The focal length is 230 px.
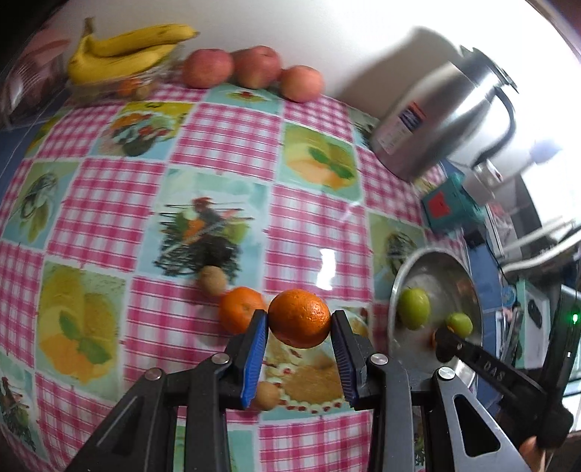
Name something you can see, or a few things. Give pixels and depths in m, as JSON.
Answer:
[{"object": "tablecloth", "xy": [218, 135], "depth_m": 0.255}]

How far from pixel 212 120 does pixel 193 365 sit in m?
0.280

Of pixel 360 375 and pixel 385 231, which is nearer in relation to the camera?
pixel 360 375

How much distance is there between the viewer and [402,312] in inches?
8.98

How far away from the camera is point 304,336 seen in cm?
10.7

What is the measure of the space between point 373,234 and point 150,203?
26.0cm

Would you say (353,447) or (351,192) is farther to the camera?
(351,192)

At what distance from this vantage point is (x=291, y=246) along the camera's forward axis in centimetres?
23.1

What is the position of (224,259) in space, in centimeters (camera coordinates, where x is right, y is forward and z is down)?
(-5.7, 19.0, 2.0)

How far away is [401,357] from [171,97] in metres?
0.472

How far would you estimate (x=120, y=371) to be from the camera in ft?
0.425

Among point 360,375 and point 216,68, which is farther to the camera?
point 216,68

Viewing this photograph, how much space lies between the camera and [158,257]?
183 mm

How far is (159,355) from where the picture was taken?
150mm

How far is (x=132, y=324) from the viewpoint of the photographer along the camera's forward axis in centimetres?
15.2

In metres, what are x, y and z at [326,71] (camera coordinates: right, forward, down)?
(0.063, 0.340, -0.306)

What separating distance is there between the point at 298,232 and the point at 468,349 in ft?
0.643

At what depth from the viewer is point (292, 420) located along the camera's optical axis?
6.30 inches
